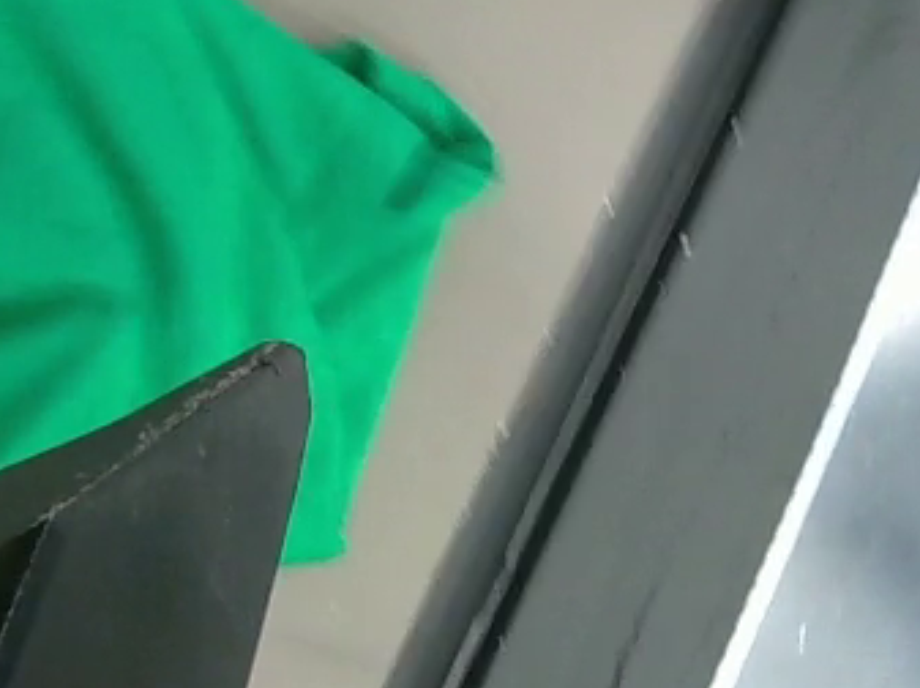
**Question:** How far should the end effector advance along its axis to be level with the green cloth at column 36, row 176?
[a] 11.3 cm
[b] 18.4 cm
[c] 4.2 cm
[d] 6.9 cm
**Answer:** a

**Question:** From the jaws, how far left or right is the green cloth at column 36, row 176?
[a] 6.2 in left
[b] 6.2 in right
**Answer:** a

